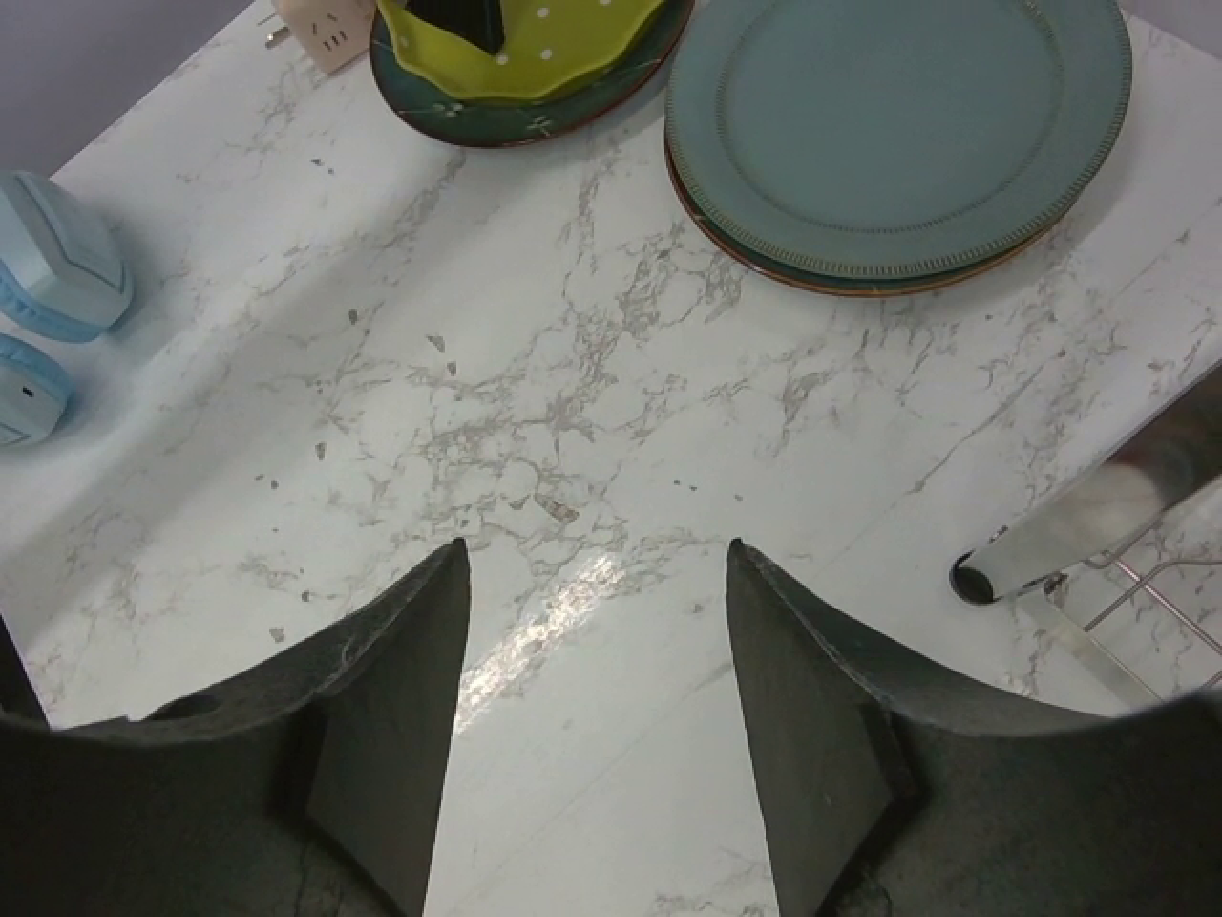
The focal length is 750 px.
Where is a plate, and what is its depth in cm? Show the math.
Pixel: (860, 138)
Endpoints: (673, 139), (1114, 139)
Size in the image = 1114 − 673 = 441 px
Physical size ≈ 20.7 cm
Depth = focal length × physical size ÷ size in the image = 750 × 20.7 ÷ 441 = 35.2 cm
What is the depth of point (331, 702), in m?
0.08
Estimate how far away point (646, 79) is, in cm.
42.1
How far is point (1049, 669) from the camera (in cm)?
31.5
